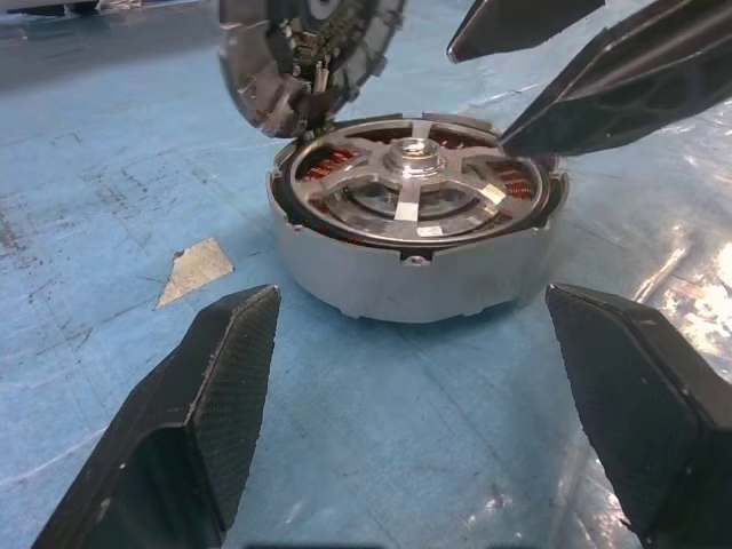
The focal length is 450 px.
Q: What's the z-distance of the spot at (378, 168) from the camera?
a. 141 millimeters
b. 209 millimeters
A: a
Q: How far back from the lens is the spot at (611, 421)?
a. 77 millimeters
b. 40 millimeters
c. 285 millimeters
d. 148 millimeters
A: a
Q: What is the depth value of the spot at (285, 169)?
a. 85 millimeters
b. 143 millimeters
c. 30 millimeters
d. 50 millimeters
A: b
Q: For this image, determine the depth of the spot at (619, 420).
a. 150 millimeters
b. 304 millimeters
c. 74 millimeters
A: c
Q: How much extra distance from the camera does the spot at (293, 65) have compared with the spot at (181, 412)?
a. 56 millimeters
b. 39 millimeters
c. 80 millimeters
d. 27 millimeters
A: c
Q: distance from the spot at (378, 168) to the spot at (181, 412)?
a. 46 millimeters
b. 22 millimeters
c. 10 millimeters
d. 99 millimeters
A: d
